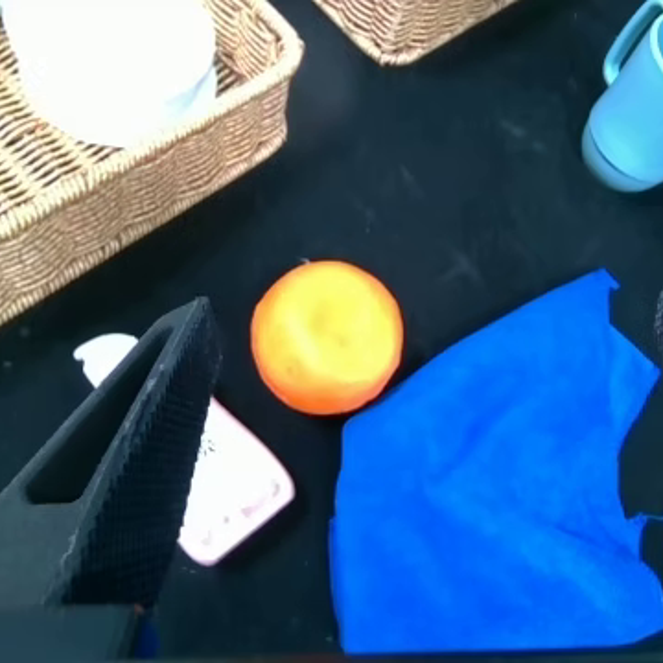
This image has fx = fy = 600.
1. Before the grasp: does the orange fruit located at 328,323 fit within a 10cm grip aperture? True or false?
True.
